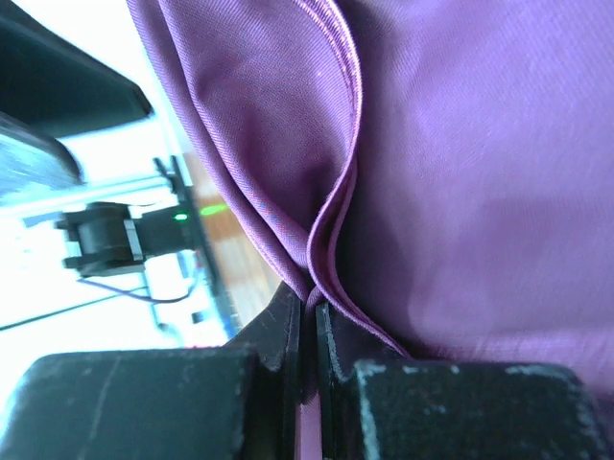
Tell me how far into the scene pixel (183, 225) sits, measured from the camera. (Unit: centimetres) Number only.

48.7

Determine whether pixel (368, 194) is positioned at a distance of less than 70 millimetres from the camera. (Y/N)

N.

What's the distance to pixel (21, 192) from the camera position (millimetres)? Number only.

117

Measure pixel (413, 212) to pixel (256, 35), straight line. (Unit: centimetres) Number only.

6.3

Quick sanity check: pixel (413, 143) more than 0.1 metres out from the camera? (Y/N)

N.

